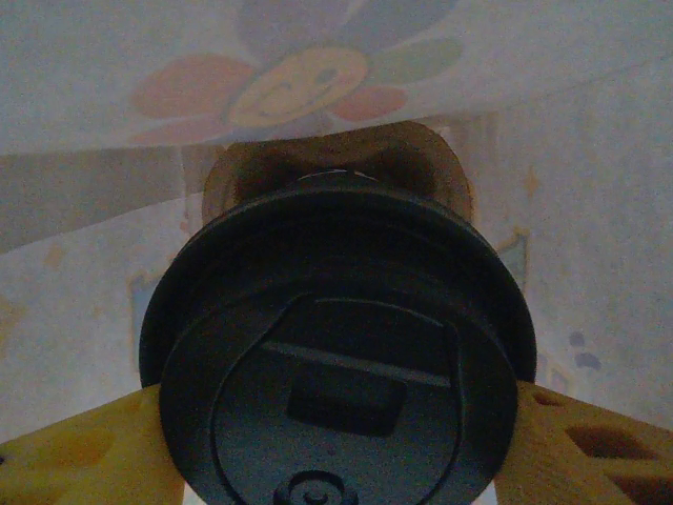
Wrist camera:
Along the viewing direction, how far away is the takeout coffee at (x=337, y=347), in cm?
Depth: 7.3 centimetres.
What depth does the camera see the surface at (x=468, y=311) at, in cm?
Roughly 7.3 centimetres from the viewpoint.
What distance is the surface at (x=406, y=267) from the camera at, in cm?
Around 7.6 centimetres.
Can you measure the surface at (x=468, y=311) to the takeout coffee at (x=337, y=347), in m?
They're about 0.024 metres apart.
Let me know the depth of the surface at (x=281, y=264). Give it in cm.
About 7.4 centimetres.
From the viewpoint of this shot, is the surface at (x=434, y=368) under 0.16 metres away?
Yes
